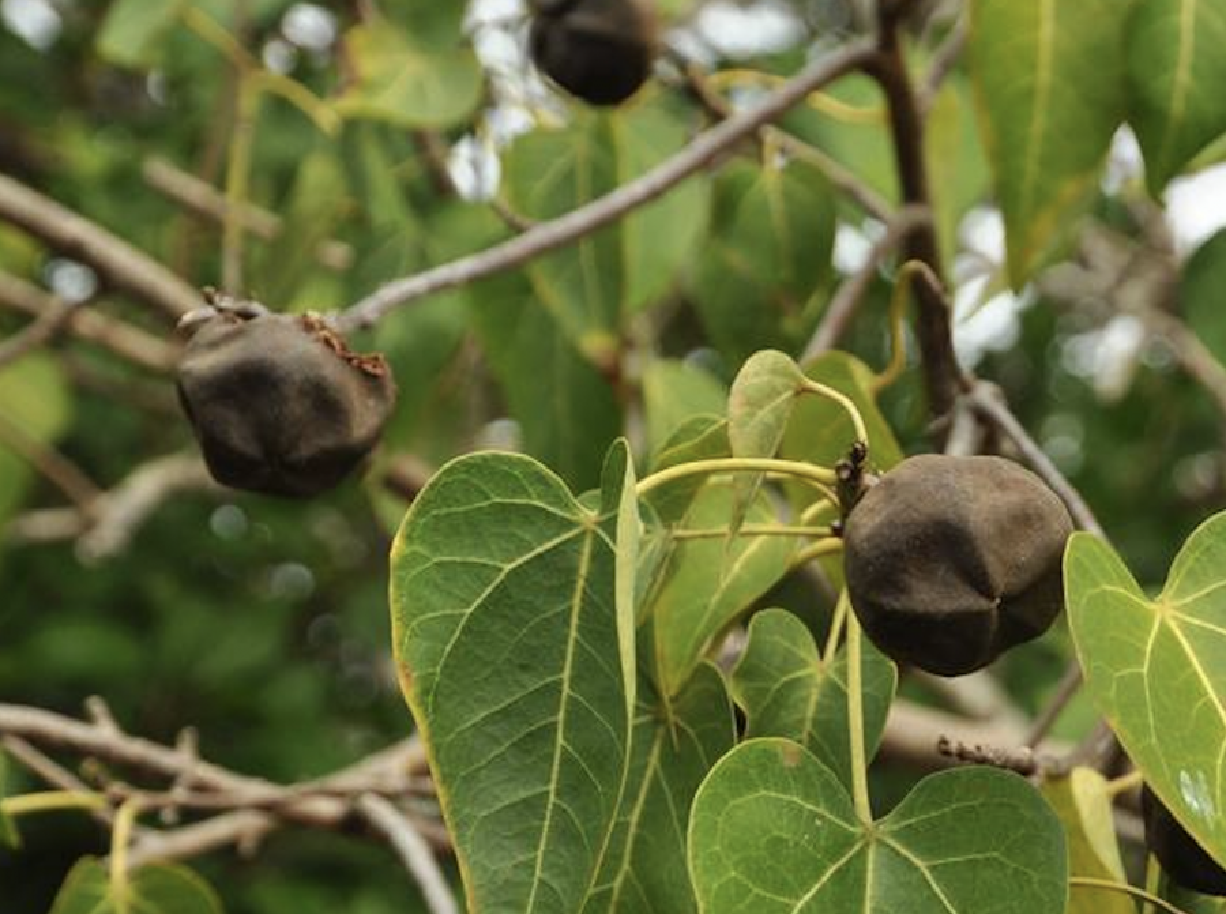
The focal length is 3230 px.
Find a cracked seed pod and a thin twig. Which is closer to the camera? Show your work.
Cracked seed pod: pixel (955, 561), depth ≈ 42.9 cm
Thin twig: pixel (609, 200), depth ≈ 55.3 cm
Comparison: 42.9 < 55.3
Closer: cracked seed pod
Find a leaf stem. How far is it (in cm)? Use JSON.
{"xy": [856, 717], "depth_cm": 44.6}
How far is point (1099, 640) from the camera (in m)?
0.42
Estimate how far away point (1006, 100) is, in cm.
57.1
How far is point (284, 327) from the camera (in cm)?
48.7
